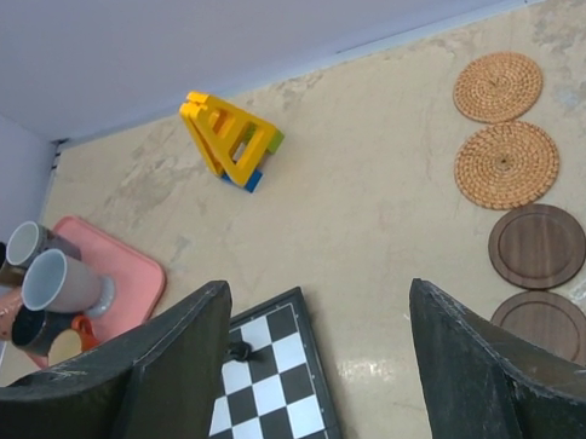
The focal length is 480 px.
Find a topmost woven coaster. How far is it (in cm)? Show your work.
Pixel: (499, 86)
Edges: (454, 87), (541, 87)
Span in pixels = 541 − 454 = 87 px
Actual span ≈ 9.9 cm
Depth = focal length × actual span / span in pixels = 480 × 9.9 / 87 = 54.6 cm
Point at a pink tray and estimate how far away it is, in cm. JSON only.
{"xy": [138, 276], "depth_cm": 70.0}
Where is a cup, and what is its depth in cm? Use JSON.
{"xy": [30, 240], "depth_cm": 71.9}
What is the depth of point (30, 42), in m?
0.729
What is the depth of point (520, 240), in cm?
47.9
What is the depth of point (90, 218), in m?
0.809
